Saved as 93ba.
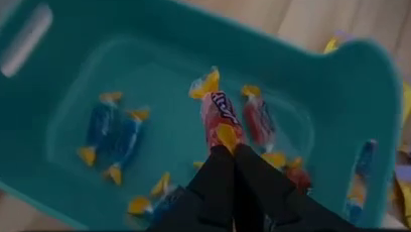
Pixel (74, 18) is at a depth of 8 inches.
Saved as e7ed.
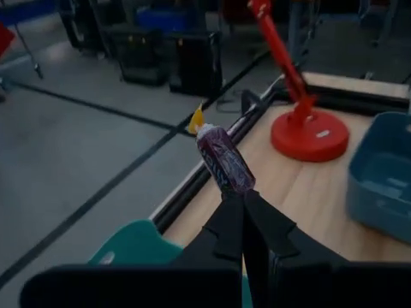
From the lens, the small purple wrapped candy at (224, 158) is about 4 inches away.
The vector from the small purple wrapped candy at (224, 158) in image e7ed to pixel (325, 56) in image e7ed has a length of 132 inches.
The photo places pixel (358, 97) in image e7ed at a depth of 24 inches.
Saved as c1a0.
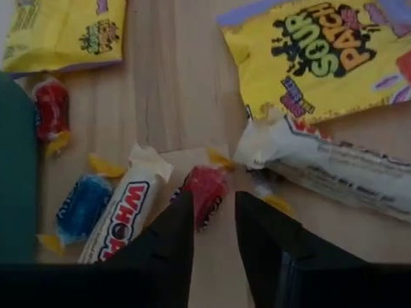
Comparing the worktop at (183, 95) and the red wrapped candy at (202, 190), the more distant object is the worktop.
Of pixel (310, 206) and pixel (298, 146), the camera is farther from pixel (310, 206).
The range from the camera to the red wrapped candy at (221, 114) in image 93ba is 5 inches.
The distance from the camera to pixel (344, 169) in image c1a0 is 4 inches.
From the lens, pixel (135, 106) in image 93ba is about 9 inches away.
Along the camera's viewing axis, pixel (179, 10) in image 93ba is 8 inches out.
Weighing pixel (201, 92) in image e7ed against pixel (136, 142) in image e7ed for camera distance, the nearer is pixel (136, 142) in image e7ed.
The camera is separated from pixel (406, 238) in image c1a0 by 4 inches.
